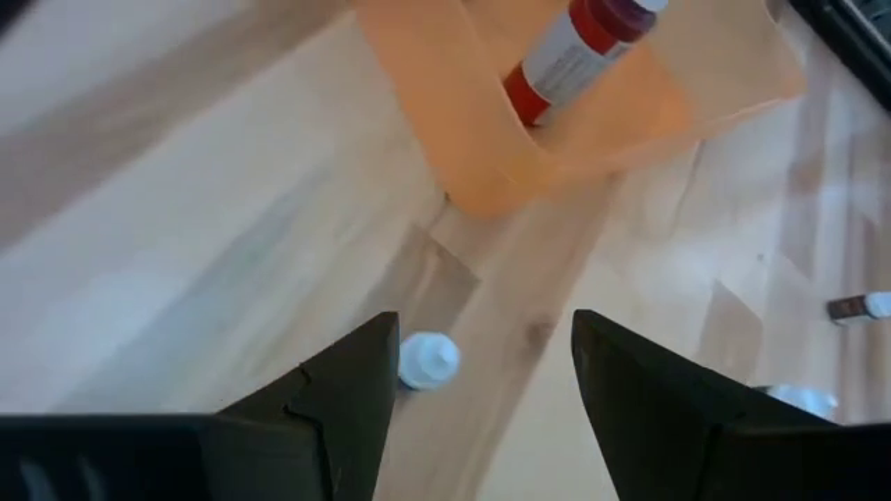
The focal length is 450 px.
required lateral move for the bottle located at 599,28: right
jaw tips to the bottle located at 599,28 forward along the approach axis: 12.0 centimeters
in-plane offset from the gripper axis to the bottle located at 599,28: right 5.5 centimeters and up 8.2 centimeters
